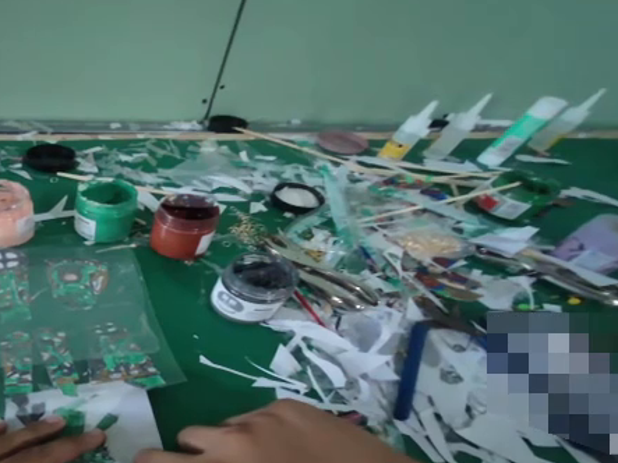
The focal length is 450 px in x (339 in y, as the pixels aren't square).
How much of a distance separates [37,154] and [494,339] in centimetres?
48.3

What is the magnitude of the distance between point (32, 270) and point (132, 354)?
125 mm

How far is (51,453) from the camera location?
181 mm

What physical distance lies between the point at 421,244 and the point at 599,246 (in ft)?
0.484

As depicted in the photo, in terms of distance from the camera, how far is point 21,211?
31.4 centimetres

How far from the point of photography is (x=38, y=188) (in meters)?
0.405

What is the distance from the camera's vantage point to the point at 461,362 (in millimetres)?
393

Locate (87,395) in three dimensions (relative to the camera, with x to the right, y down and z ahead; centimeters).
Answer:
(-12.3, 12.8, 23.0)

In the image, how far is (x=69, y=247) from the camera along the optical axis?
0.346m

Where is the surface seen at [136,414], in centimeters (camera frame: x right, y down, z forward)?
(-9.6, 14.6, 24.2)

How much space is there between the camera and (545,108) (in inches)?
28.33

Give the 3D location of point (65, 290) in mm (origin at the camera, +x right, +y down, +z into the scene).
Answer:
(-178, 55, 306)

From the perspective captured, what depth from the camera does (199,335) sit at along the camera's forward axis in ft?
1.045

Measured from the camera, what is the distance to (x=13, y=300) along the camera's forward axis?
0.280 m

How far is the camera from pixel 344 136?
28.19 inches
